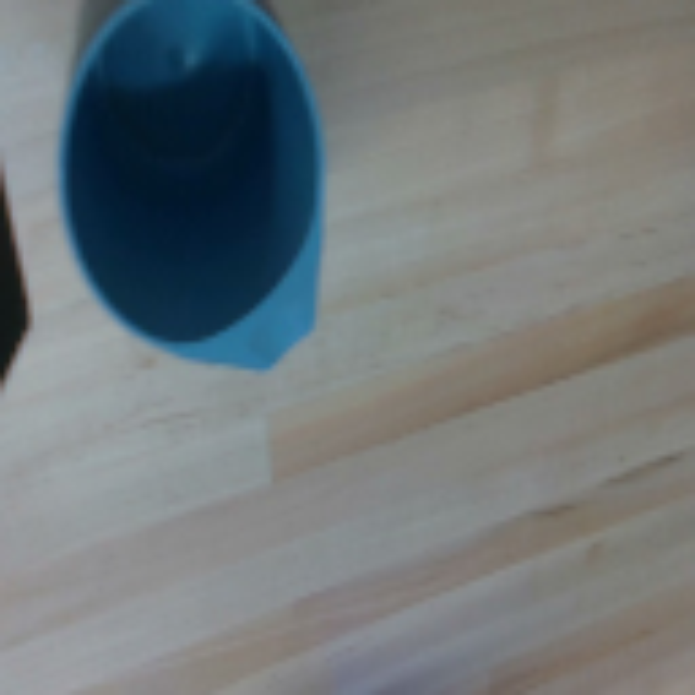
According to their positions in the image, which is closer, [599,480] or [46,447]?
[46,447]

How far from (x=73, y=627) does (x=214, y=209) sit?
0.678ft

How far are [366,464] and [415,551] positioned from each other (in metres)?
0.069

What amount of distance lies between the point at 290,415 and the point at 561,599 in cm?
25.5

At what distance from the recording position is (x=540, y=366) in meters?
0.406

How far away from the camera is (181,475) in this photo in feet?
1.180

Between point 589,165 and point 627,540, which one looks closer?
point 589,165

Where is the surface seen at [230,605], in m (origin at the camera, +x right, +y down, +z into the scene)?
(-0.071, 0.117, 0.404)

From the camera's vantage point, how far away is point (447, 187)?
34.3cm

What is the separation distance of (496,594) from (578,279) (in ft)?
0.597

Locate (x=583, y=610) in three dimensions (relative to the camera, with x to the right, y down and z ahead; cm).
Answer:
(17.7, 15.0, 51.0)

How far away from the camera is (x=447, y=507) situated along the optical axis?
1.405ft

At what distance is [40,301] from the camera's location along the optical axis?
30.4 centimetres

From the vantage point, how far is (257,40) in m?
0.285

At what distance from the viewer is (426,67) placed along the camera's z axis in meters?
0.316

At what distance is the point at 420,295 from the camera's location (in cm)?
36.2

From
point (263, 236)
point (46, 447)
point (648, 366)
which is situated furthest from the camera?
point (648, 366)

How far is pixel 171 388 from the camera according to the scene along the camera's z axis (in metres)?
0.338

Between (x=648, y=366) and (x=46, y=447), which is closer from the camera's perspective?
(x=46, y=447)

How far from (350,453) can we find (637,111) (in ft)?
0.686

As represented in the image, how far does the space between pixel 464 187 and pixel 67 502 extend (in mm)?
236

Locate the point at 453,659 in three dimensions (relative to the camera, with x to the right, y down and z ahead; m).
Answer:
(0.075, 0.169, 0.486)

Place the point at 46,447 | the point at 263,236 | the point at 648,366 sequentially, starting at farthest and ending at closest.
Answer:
the point at 648,366 > the point at 46,447 > the point at 263,236
